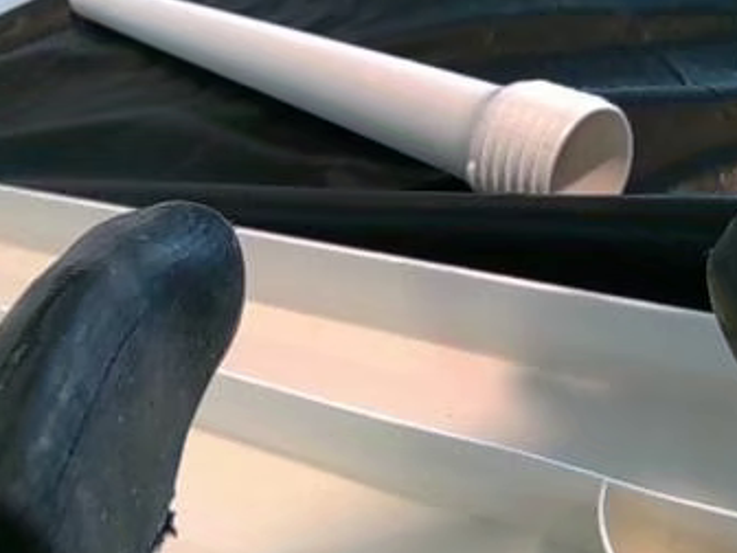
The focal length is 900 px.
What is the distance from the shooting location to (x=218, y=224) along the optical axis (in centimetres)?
9.7

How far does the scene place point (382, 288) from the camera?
0.687 feet

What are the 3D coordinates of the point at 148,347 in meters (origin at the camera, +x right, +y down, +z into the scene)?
(-0.019, 0.006, 0.077)

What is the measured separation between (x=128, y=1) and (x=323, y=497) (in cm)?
46.0

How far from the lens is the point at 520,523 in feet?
0.555

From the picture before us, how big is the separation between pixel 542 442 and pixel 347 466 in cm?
4.1

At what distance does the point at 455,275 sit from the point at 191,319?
0.379ft

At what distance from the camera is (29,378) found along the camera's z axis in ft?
0.216

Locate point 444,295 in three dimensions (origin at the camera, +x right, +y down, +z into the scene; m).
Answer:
(0.017, 0.004, 0.202)

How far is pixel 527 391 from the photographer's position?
194 mm

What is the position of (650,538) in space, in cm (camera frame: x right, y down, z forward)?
(4.8, 4.4, 15.3)

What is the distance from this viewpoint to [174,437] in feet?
0.281

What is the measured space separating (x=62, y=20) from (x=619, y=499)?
602mm

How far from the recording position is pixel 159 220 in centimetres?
9.0

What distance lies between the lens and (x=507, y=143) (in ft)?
0.914

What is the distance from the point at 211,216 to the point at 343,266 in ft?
0.378

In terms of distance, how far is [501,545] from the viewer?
0.169 m

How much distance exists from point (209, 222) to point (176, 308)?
0.014 metres
